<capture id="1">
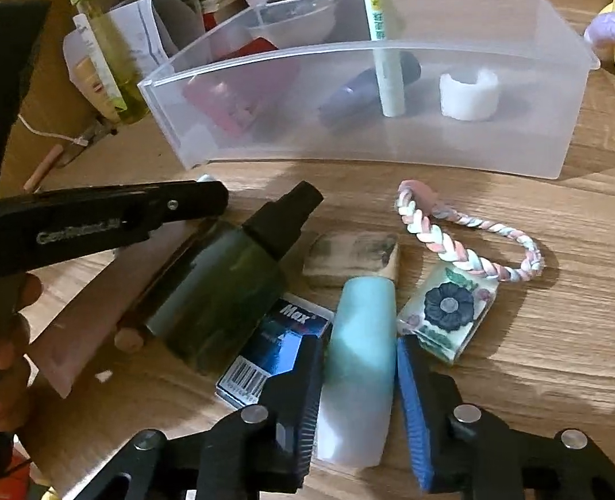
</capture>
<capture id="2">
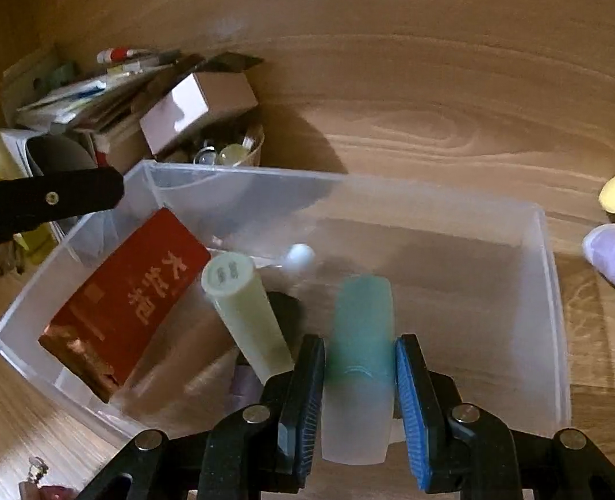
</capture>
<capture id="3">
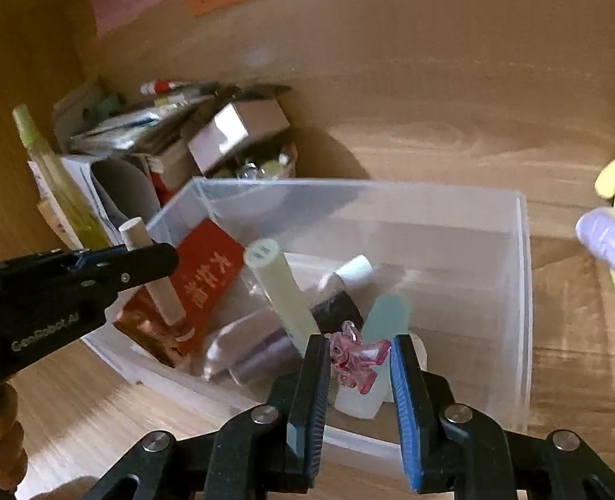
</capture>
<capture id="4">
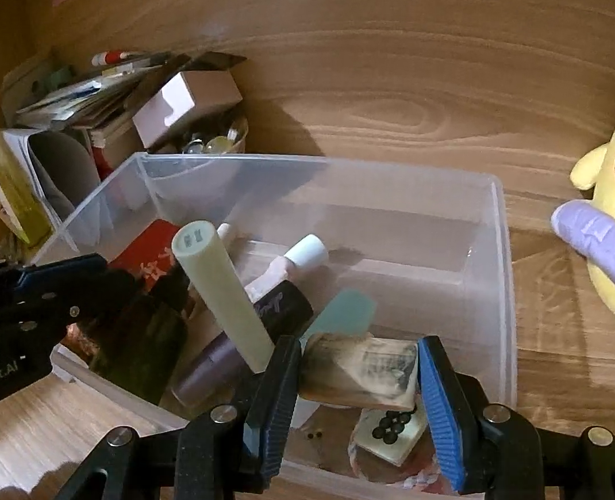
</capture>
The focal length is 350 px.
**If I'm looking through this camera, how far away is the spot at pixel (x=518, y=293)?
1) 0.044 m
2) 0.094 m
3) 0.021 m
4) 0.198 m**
4)

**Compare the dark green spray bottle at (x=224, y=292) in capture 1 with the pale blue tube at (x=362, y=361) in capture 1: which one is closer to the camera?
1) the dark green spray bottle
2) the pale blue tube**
2)

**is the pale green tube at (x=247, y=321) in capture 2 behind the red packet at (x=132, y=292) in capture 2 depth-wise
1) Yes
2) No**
2)

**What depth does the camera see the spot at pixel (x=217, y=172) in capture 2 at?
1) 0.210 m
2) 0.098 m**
1)

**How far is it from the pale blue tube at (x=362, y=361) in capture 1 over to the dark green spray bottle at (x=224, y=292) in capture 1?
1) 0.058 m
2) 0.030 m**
1)

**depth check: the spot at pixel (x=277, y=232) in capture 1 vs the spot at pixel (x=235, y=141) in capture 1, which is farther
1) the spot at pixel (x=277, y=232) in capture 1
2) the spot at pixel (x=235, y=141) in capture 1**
2)

